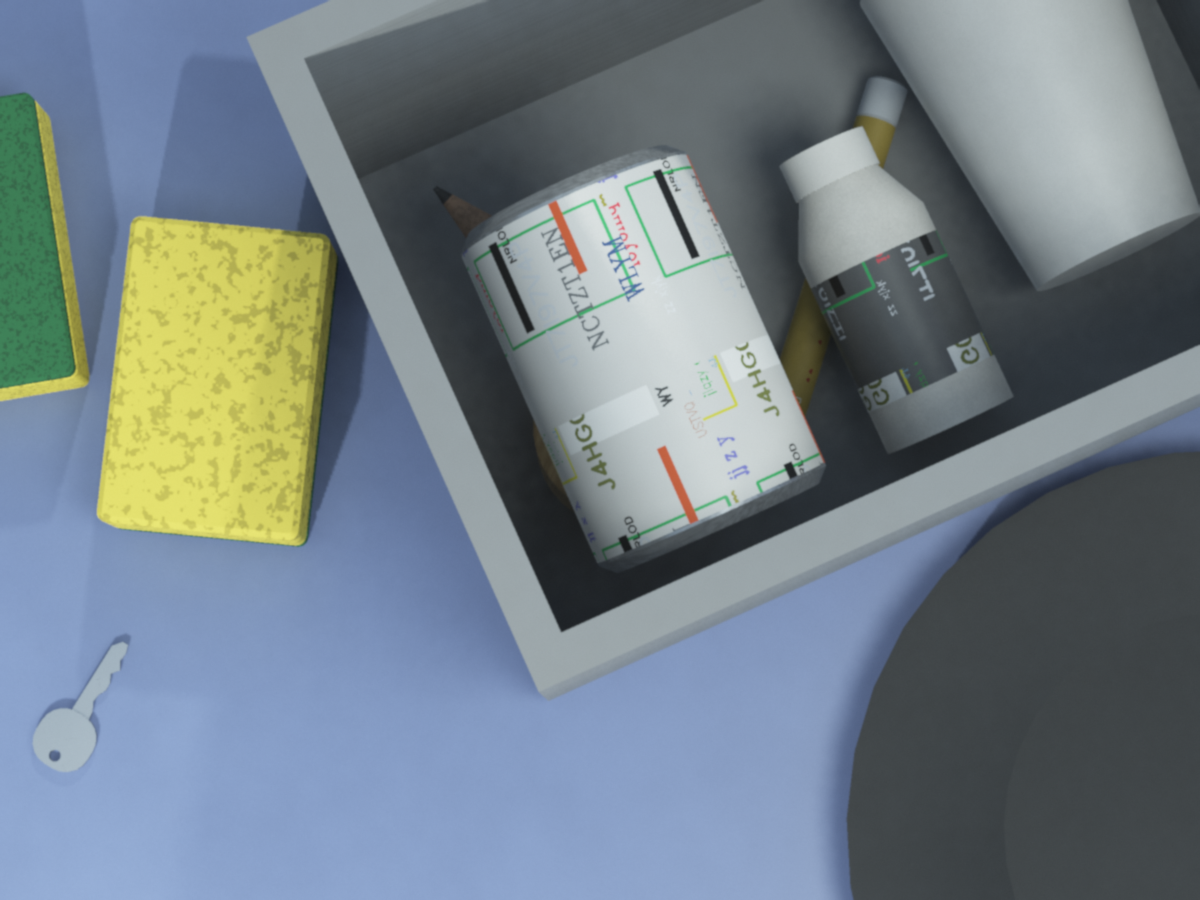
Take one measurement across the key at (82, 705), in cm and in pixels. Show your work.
Actual size ≈ 4.5 cm
Edges: (51, 767), (112, 646)
Size in the image = √((112 - 51)² + (767 - 646)²) = 136 px
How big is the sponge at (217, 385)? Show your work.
Actual size ≈ 10.3 cm
Edges: (201, 536), (235, 225)
Size in the image = √((235 - 201)² + (536 - 225)²) = 313 px
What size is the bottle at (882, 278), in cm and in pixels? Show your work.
Actual size ≈ 10.0 cm
Edges: (819, 143), (951, 426)
Size in the image = √((951 - 819)² + (426 - 143)²) = 312 px
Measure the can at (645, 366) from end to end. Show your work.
Actual size ≈ 10.9 cm
Edges: (563, 180), (718, 529)
Size in the image = √((718 - 563)² + (529 - 180)²) = 382 px
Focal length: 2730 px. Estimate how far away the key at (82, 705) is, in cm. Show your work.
Depth = focal length · actual size / size in the image = 2730 · 4.5 / 136 = 90.3 cm
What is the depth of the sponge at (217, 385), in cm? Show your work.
Depth = focal length · actual size / size in the image = 2730 · 10.3 / 313 = 89.8 cm
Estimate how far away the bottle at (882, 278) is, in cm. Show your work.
Depth = focal length · actual size / size in the image = 2730 · 10.0 / 312 = 87.5 cm
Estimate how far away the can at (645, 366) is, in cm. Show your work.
Depth = focal length · actual size / size in the image = 2730 · 10.9 / 382 = 77.9 cm
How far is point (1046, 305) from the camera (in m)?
0.926
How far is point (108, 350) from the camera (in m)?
0.926
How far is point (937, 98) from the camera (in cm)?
88.0
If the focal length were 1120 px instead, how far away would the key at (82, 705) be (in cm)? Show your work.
Depth = focal length · actual size / size in the image = 1120 · 4.5 / 136 = 37.1 cm
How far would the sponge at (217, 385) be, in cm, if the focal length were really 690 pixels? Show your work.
Depth = focal length · actual size / size in the image = 690 · 10.3 / 313 = 22.7 cm
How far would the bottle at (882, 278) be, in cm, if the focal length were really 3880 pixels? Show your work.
Depth = focal length · actual size / size in the image = 3880 · 10.0 / 312 = 124.4 cm
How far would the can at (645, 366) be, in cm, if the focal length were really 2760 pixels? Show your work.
Depth = focal length · actual size / size in the image = 2760 · 10.9 / 382 = 78.8 cm
